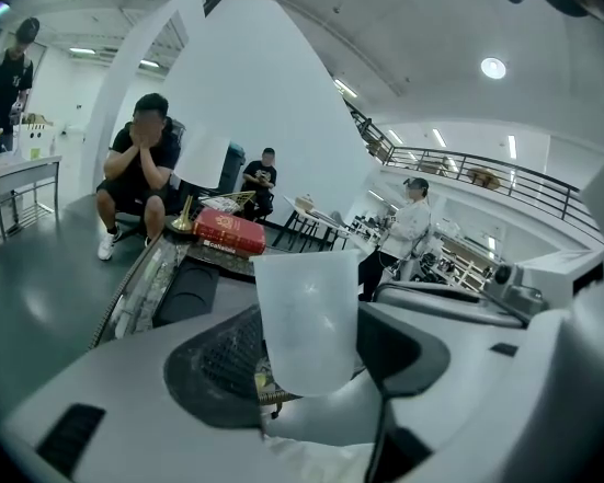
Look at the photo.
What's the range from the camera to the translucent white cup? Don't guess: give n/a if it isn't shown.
~3.1 inches.

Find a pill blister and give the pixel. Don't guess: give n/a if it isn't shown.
n/a

